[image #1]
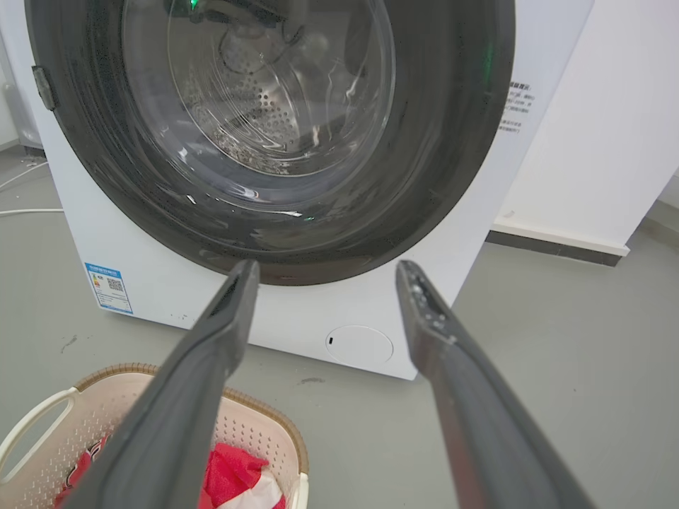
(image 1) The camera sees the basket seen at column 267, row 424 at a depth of 424 millimeters.
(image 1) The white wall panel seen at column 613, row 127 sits 861 millimeters from the camera.
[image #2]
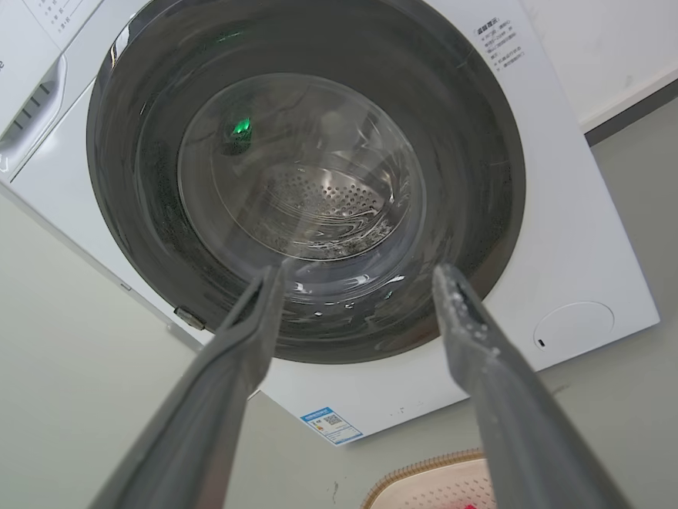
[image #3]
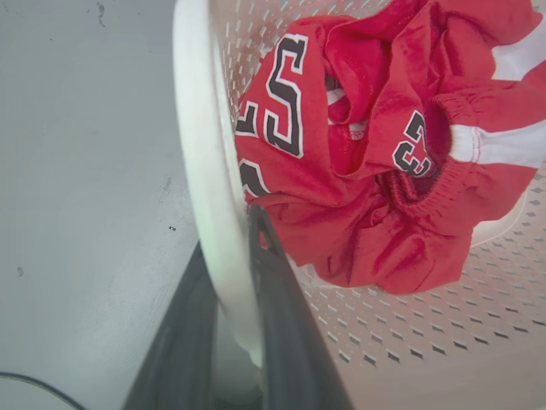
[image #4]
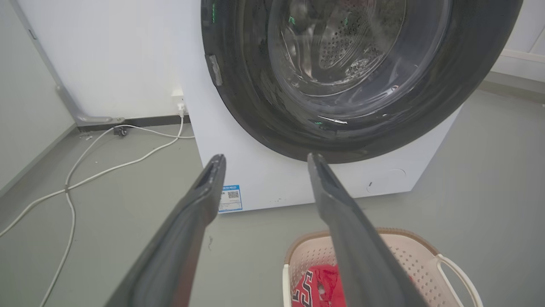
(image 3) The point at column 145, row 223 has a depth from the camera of 346 millimeters.
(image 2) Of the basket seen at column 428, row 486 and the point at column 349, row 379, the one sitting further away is the point at column 349, row 379.
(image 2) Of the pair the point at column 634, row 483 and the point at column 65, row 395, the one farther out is the point at column 65, row 395.
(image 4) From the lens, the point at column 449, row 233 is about 570 millimeters away.
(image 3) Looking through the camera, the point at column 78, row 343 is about 342 millimeters away.
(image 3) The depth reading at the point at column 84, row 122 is 398 millimeters.
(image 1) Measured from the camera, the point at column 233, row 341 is 87 millimeters away.
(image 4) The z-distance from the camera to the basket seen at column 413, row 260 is 424 millimeters.
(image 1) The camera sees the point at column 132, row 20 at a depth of 347 millimeters.
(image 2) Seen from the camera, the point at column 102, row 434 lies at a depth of 1199 millimeters.
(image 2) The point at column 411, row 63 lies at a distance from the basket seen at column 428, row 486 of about 507 millimeters.
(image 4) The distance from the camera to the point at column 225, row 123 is 416 millimeters.
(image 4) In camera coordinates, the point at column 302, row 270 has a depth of 448 millimeters.
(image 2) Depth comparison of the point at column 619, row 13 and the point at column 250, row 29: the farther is the point at column 619, row 13.
